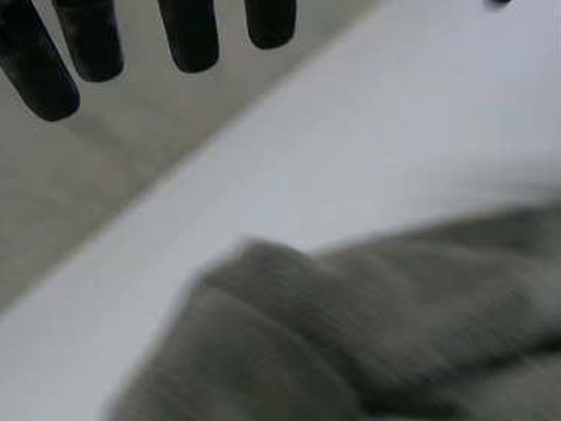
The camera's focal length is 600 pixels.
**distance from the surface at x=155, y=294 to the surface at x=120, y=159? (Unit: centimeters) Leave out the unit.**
24

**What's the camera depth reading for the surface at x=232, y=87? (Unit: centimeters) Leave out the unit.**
82

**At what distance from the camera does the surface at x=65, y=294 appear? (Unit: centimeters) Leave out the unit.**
63

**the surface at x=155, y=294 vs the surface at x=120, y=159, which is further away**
surface at x=120, y=159

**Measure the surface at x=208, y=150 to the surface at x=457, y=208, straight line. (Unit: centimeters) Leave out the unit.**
36

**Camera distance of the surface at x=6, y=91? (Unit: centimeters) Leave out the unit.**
66

